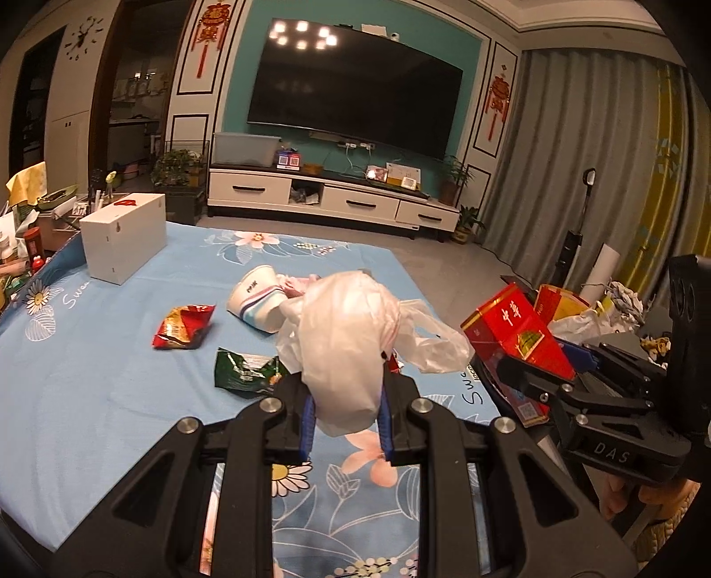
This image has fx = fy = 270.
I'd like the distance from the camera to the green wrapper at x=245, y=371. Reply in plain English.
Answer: Somewhere near 25.9 centimeters.
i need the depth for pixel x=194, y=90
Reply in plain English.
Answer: Approximately 148.8 centimeters.
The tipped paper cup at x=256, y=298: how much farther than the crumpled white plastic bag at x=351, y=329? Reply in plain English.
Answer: The tipped paper cup at x=256, y=298 is farther by 27.8 centimeters.
